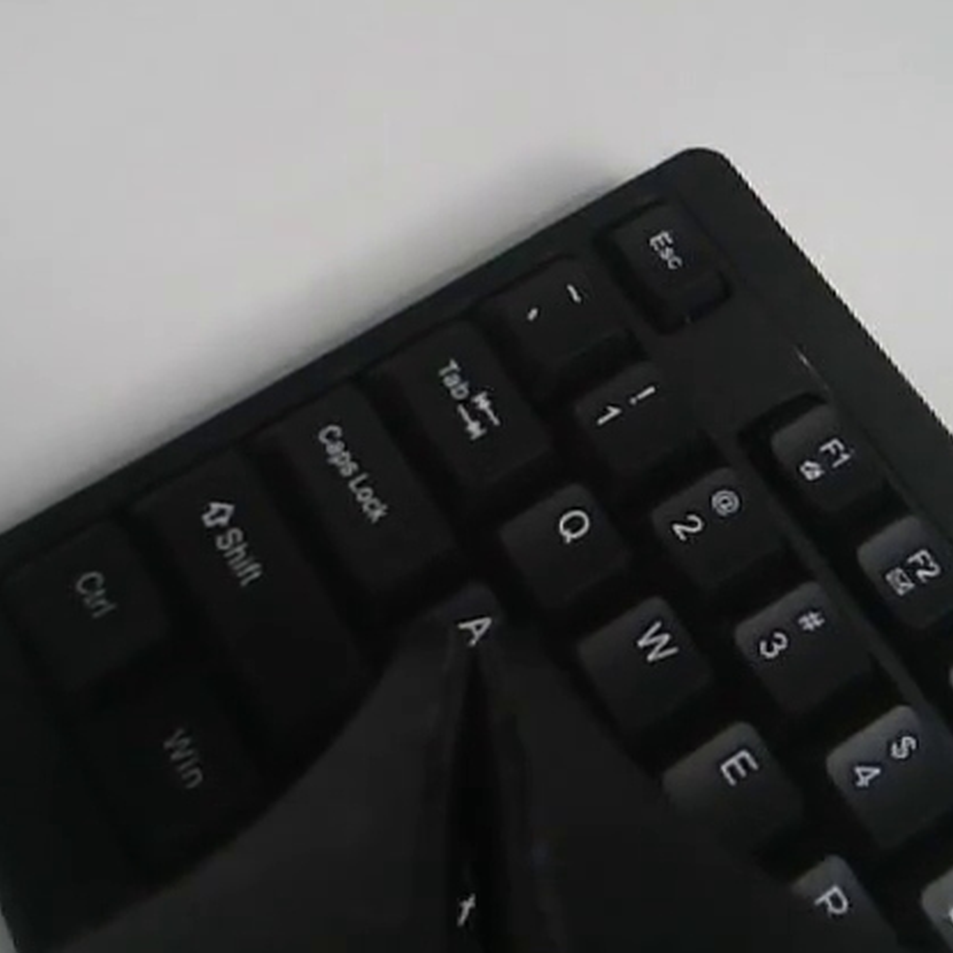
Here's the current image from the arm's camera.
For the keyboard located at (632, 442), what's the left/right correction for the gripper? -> right 0.024 m
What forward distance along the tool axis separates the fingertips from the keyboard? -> about 0.049 m
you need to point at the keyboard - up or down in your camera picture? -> up
